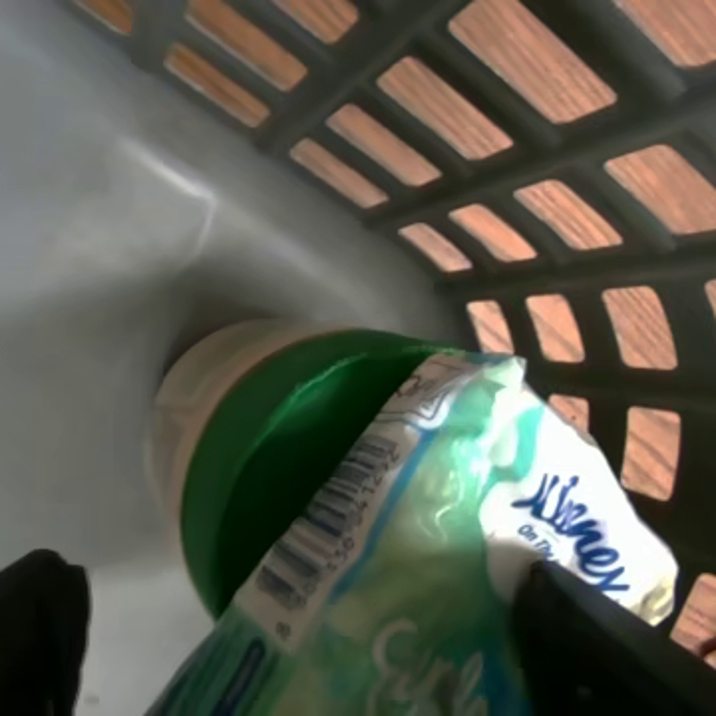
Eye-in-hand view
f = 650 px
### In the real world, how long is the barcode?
0.023 metres

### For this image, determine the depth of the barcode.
0.077 metres

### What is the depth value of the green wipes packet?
0.076 metres

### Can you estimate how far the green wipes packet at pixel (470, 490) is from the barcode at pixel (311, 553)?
0.020 metres

